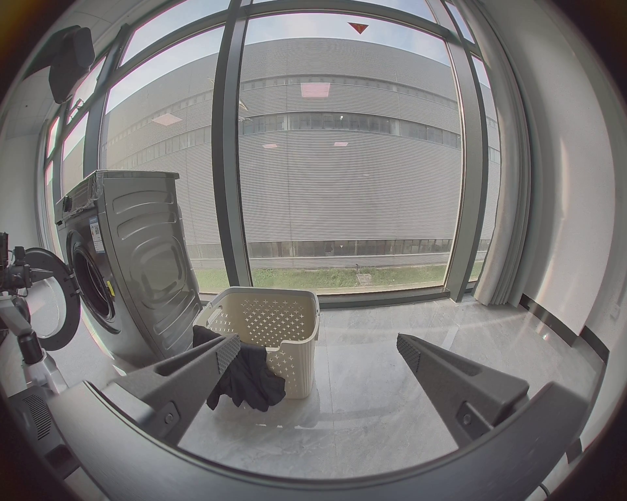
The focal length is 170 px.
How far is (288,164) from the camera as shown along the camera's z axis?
33.30 inches

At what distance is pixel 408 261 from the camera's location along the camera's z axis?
3.507 ft

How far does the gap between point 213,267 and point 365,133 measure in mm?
1232

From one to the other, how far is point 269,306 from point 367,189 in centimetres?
78.3

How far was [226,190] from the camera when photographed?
0.751 metres

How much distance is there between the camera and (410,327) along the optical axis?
2.763ft

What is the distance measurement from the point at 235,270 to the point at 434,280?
4.517 ft

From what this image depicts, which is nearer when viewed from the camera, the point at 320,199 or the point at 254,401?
the point at 254,401

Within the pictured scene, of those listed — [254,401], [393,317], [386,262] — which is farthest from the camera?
[386,262]

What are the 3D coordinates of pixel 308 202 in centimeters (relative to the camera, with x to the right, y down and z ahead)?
(-3.0, -26.3, 91.4)

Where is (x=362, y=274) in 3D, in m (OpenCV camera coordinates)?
(0.322, 0.161, 1.086)

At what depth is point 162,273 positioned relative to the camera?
534 mm

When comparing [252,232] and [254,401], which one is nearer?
[254,401]

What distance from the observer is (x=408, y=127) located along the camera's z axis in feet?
2.534

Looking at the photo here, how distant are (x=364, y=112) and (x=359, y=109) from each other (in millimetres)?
31

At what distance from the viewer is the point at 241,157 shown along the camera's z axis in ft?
2.693

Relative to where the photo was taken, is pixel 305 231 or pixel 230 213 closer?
pixel 230 213

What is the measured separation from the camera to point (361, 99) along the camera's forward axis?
72.1 cm

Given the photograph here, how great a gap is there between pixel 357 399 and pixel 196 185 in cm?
132.6

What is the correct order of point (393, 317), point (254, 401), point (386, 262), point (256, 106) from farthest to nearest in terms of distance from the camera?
point (386, 262)
point (393, 317)
point (256, 106)
point (254, 401)

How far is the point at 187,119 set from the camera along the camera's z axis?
0.715 meters

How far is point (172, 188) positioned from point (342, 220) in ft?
2.862

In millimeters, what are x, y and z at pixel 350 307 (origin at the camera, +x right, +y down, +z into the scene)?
(242, 375, 1066)
